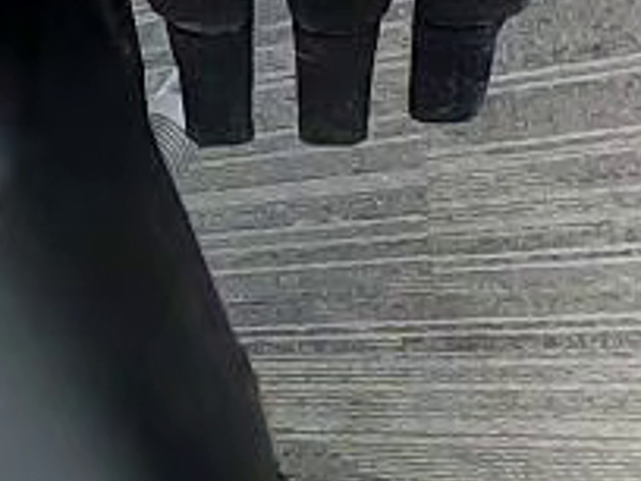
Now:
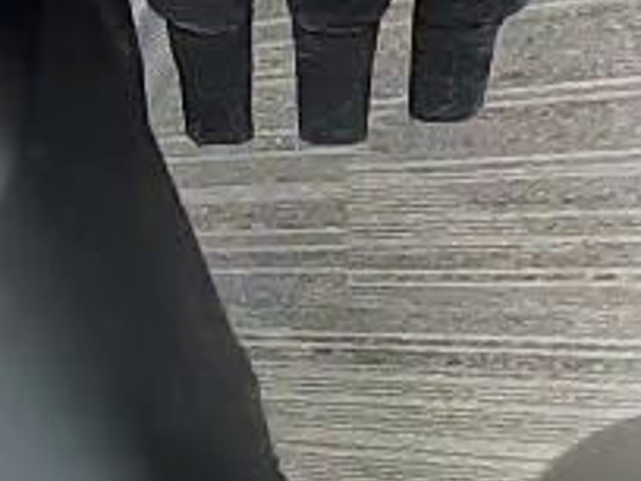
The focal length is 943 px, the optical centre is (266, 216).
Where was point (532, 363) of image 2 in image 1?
[633, 340]
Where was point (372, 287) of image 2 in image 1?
[459, 273]
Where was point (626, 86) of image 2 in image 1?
out of view
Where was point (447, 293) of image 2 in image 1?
[539, 275]
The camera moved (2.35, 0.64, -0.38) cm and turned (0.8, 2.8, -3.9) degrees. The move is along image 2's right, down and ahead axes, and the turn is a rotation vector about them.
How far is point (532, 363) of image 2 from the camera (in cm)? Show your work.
Match in image 1: (633, 340)
Lens distortion: small
With the camera's turn undone = (633, 340) rotated by (-0.8, -2.8, 3.9) degrees = (572, 374)
Disparity in x = 572 - 532 = 40 px
Pixels from centre = 572 - 266 = 306 px
Depth = (focal length * move right - pixels from centre * move ahead) / disparity = (943 * 2.35 - 306 * (-0.38)) / 40 = (2216.05 - (-116.28)) / 40 = 2332.33 / 40 = 58.3 cm
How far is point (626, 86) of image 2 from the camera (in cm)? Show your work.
Match in image 1: out of view, so can't triangulate
Estimated depth ≈ 56.9 cm
